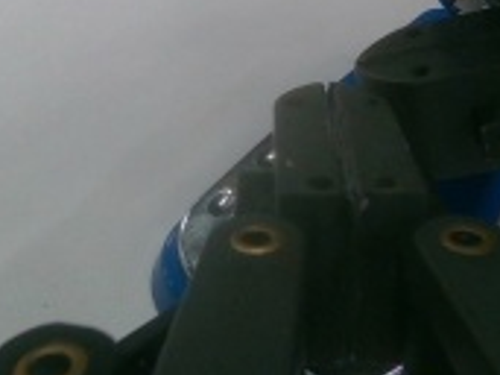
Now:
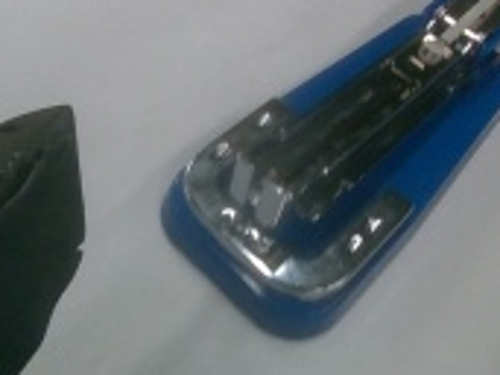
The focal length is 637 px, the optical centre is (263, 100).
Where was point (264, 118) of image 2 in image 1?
[272, 150]
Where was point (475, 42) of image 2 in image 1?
out of view
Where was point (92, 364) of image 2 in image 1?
out of view
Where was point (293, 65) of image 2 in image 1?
[293, 80]
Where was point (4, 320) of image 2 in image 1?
on the gripper
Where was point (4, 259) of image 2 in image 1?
on the gripper
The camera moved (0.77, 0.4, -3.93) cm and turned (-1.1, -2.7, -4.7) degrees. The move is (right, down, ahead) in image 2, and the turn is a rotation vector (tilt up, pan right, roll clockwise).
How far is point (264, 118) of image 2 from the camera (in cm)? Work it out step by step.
Match in image 1: (272, 150)
Lens distortion: small
Corrected for the turn = (272, 150) rotated by (1.1, 2.7, 4.7) degrees = (298, 140)
Shift in x = 298 - 264 = 34 px
Pixels from centre = 298 - 263 = 35 px
Depth = (focal length × move right - pixels from centre × move ahead) / shift = (637 × 0.77 - 35 × (-3.93)) / 34 = (490.49 - (-137.55)) / 34 = 628.04 / 34 = 18.5 cm
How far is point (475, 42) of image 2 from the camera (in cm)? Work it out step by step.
Match in image 1: out of view, so can't triangulate
Depth ≈ 20.6 cm
